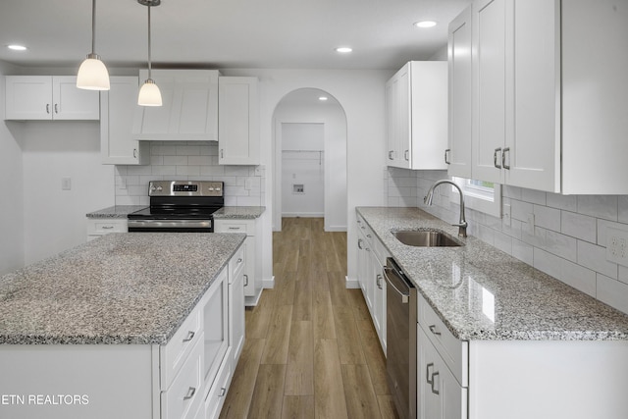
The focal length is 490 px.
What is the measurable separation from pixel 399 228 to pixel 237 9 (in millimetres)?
1854

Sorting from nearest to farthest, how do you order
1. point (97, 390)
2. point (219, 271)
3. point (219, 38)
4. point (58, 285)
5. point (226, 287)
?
point (97, 390) → point (58, 285) → point (219, 271) → point (226, 287) → point (219, 38)

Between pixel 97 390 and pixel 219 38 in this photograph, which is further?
pixel 219 38

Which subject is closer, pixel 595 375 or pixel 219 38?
pixel 595 375

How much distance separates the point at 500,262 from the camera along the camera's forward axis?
245 cm

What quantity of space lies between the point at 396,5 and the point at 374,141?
2.12m

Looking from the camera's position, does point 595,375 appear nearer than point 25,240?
Yes

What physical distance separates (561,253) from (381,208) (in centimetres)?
289

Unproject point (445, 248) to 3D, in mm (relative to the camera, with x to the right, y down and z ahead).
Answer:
(758, 226, 2805)

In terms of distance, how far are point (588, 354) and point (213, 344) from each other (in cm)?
172

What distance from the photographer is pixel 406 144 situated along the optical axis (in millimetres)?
3926

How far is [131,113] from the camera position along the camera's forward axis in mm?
4641

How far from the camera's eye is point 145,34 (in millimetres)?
3654

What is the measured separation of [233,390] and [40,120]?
3.52 meters

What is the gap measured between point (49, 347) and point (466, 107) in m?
2.03

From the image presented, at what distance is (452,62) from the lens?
263cm

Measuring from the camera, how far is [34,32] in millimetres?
3648

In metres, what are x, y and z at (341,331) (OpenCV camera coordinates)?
(0.23, 0.98, 3.94)

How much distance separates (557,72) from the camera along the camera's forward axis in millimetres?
1506

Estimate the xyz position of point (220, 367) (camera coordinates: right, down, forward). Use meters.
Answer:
(-0.48, 0.81, 2.50)

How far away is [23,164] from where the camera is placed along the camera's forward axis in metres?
5.03

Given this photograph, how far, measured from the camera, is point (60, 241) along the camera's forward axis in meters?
5.11

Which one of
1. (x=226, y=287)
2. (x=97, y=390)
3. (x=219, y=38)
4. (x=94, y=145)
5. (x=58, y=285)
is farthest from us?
(x=94, y=145)
